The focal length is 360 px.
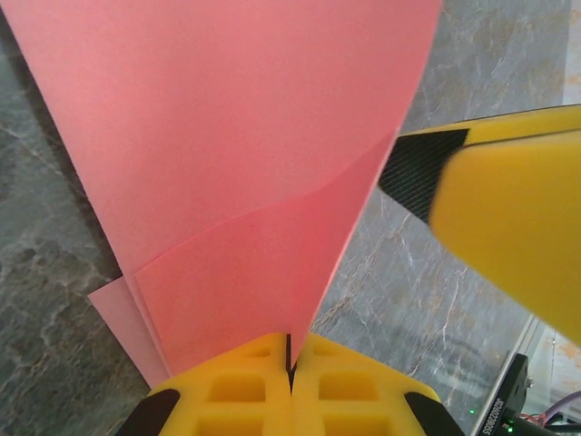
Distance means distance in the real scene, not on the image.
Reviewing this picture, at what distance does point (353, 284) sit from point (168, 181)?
9.0 centimetres

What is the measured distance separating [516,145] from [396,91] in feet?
0.377

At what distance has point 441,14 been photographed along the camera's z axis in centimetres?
17.1

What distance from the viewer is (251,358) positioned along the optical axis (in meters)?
0.075

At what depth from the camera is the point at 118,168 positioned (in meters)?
0.076

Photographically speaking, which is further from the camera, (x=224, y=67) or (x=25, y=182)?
(x=224, y=67)

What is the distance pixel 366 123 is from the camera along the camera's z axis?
0.455 ft

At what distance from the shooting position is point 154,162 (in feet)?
0.265

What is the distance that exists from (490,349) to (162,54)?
1.151 ft

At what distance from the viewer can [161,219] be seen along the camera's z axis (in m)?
0.084

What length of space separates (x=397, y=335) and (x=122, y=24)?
171 mm

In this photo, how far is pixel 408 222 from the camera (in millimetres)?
172

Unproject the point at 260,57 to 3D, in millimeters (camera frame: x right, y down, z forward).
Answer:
(-7, -45, 99)

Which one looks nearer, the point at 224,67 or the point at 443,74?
the point at 224,67

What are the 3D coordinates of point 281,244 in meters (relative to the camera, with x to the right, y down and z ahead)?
(-0.001, 0.008, 0.112)

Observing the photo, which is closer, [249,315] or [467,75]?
[249,315]

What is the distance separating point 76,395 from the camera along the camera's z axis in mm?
76
